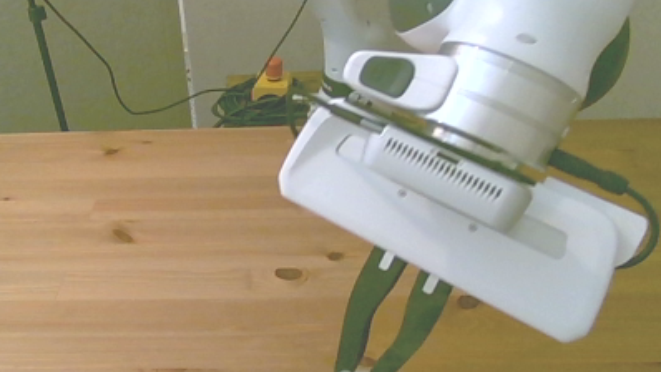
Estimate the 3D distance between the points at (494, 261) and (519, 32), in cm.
12.6
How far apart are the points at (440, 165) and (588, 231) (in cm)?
8.5
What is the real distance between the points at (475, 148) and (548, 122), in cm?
4.0
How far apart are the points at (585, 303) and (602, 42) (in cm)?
14.1
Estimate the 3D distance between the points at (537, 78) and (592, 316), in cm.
12.8
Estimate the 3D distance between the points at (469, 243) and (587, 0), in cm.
14.3
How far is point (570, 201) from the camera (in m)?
0.351
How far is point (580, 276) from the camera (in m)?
0.346
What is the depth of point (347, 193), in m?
0.402
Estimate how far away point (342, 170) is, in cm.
40.5
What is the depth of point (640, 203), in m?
0.352
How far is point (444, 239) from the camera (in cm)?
37.6
